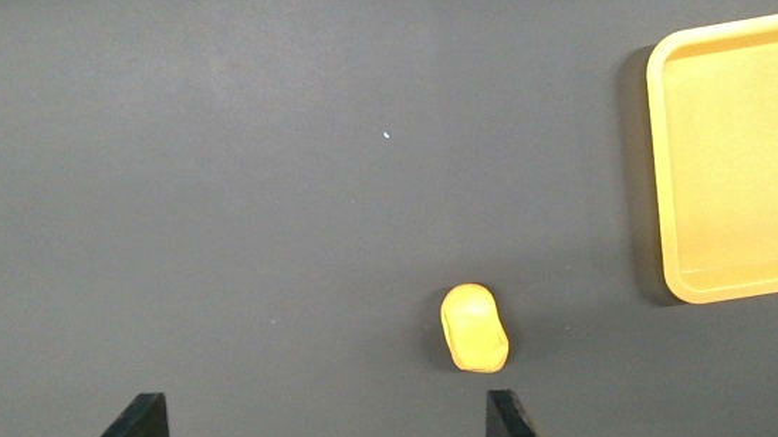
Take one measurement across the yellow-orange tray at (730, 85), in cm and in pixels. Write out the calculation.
True size ≈ 26.2 cm
Opposite edges: (730, 23), (730, 298)
Size in the image = 298 − 23 = 275 px
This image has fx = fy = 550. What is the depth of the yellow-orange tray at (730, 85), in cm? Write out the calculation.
Depth = focal length × true size / size in the image = 550 × 26.2 / 275 = 52.4 cm
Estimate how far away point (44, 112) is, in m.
0.552
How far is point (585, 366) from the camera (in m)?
0.584
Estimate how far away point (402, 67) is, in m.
0.539
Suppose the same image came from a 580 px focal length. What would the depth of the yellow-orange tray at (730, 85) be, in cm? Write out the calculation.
Depth = focal length × true size / size in the image = 580 × 26.2 / 275 = 55.3 cm
